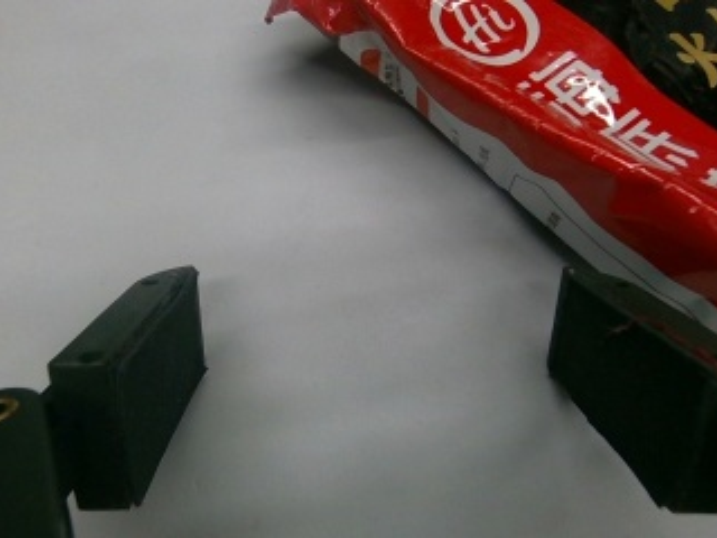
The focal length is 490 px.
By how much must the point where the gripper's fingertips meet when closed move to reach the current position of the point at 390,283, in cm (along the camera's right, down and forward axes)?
(0.5, -0.4, 0.3)

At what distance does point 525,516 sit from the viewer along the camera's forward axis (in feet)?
0.314

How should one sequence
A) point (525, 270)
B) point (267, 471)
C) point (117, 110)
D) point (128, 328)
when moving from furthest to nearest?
point (117, 110)
point (525, 270)
point (267, 471)
point (128, 328)

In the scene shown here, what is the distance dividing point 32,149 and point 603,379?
0.153m

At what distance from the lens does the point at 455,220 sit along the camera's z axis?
126mm

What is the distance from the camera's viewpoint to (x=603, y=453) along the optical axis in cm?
9.8

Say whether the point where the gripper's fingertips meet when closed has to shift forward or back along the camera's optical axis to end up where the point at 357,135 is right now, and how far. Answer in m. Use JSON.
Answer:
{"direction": "forward", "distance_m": 0.024}

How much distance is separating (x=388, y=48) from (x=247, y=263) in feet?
0.207

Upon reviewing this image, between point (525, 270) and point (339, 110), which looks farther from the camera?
point (339, 110)

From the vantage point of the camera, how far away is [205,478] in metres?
0.096

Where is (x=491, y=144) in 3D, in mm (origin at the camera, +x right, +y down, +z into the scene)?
(30, -28, 112)

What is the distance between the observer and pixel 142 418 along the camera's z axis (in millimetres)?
67

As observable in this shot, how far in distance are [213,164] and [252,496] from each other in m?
0.085

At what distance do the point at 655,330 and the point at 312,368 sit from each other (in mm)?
65

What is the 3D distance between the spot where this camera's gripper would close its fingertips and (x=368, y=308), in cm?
0.2

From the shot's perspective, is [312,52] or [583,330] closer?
[583,330]

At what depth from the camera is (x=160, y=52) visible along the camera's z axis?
15.2 cm

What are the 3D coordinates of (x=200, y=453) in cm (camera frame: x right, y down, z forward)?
(-3.3, 3.8, 9.8)

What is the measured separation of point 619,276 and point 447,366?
0.131 ft

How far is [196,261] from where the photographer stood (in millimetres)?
118

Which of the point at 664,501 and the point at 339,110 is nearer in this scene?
the point at 664,501

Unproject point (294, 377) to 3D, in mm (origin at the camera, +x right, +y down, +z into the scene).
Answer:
(-14, 24, 106)

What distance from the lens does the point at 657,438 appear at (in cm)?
7.3

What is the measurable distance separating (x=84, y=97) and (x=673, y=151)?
0.157m

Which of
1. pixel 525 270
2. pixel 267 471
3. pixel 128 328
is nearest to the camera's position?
pixel 128 328

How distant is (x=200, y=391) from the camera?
104 millimetres

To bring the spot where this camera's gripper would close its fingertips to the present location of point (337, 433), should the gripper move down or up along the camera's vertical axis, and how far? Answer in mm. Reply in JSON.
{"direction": "down", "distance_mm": 27}
